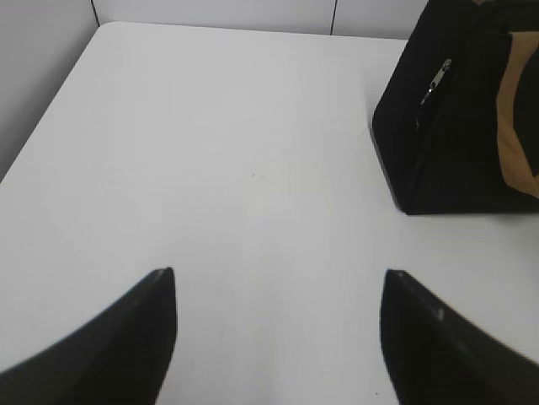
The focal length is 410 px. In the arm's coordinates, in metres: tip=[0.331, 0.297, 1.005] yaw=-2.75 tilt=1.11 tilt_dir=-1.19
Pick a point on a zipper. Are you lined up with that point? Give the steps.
Zipper: pixel (438, 81)
Where the gripper would land if lowered vertically: below the picture
Gap right in the picture ≈ 0.145 m
Gap up in the picture ≈ 0.262 m
Picture right, in the arm's axes = (cos(yaw), sin(yaw)) = (cos(-2.75), sin(-2.75)) = (-0.924, -0.382)
Picture up, in the arm's axes = (-sin(yaw), cos(yaw)) = (0.382, -0.924)
Move = gap right * picture right + gap up * picture up = 0.145 * (-0.924, -0.382) + 0.262 * (0.382, -0.924) = (-0.034, -0.297) m
Target = tip + move = (0.331, 0.297) + (-0.034, -0.297) = (0.297, 0.000) m
Distance to move = sqrt((-0.034)^2 + (-0.297)^2) = 0.299 m
Lined up (within 0.02 m)? 0.299 >= 0.02, so no
